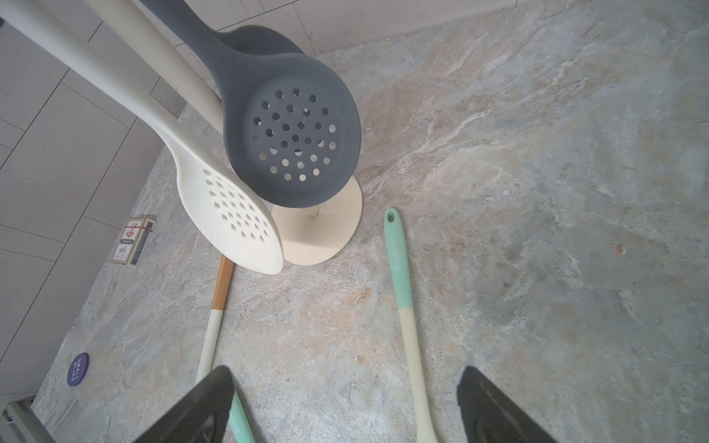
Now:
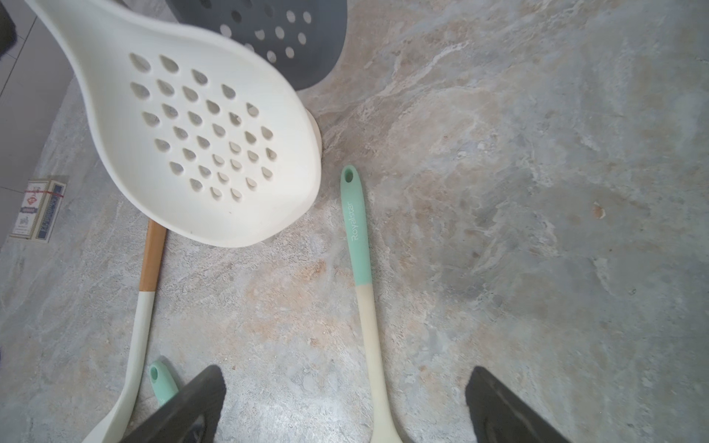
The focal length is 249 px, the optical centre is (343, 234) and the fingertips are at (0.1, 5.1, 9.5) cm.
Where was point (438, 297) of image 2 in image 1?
[473, 322]
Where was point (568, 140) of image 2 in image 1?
[585, 187]
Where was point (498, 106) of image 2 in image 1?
[519, 160]
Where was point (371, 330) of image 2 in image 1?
[413, 349]
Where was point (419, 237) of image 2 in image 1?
[454, 269]
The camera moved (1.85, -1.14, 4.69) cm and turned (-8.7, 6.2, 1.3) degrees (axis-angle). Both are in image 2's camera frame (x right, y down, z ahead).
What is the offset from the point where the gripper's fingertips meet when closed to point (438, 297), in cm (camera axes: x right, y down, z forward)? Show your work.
In image 1: (473, 322)
Lens distortion: small, but non-square pixels can throw off triangulation
Depth by eye ≈ 20.5 cm
Right of the camera ≈ 7.8 cm
Down from the camera ≈ 4.9 cm
From the fingertips = (right, down, depth) - fingertips = (7.8, 4.9, 20.5) - (0.1, 5.1, 9.5) = (7.7, -0.2, 11.0) cm
Is that point where the fingertips would close? no
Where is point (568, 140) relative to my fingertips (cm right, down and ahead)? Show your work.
In image 1: (585, 187)
Lens distortion: small
Without the rotation = (585, 187) rotated by (8.7, -6.2, -1.3) degrees = (544, 148)
Parallax in x = 544 - 568 = -24 px
Pixels from centre = 544 - 343 = 201 px
Depth = (focal length * move right - pixels from centre * move ahead) / parallax = (249 * 1.85 - 201 * 4.69) / (-24) = (460.65 - 942.69) / (-24) = -482.04 / (-24) = 20.1 cm
Right of the camera ≈ 18.3 cm
Down from the camera ≈ -7.1 cm
From the fingertips = (right, down, depth) - fingertips = (18.3, -7.1, 20.1) - (0.1, 5.1, 9.5) = (18.2, -12.2, 10.6) cm
Is that point where the fingertips would close? no
